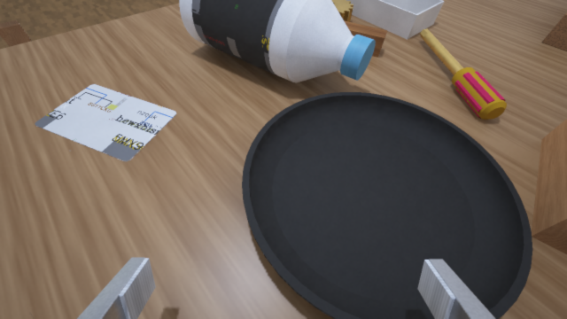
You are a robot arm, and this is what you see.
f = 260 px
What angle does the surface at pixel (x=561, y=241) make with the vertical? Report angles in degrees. 0
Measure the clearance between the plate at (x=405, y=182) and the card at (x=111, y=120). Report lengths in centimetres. 7.7
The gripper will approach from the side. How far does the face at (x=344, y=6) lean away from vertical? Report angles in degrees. 89
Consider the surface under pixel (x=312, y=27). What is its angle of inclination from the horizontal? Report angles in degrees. 52
